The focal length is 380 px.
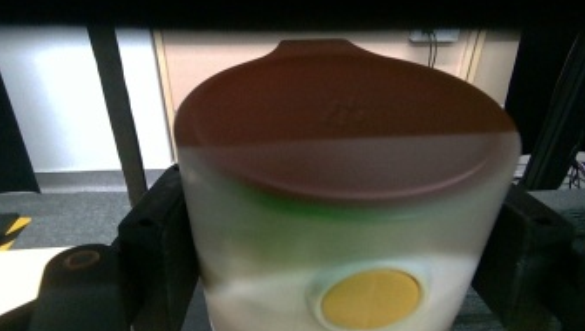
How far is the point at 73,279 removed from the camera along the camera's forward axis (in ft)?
0.21

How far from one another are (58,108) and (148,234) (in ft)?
5.29

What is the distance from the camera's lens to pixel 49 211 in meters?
1.44

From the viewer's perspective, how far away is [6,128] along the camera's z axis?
1158 mm

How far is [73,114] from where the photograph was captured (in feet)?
4.69

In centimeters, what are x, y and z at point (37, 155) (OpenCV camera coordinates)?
(-102.9, -3.9, 149.1)

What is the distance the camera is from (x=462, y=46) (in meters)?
1.45

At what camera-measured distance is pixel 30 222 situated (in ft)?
4.54

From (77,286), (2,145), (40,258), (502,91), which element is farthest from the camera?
(502,91)

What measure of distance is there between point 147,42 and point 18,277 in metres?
1.15

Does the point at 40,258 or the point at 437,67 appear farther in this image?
the point at 437,67

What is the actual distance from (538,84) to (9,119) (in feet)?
5.60

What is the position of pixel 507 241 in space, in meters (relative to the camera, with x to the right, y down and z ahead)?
(0.045, 0.016, 0.079)

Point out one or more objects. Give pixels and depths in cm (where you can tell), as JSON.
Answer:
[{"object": "yellow round sticker", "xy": [369, 298]}, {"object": "round container", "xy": [345, 211], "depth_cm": 5.6}]

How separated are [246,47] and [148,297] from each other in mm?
1435

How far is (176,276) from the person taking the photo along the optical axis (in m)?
0.08

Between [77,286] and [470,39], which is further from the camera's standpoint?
[470,39]

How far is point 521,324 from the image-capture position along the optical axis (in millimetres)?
81
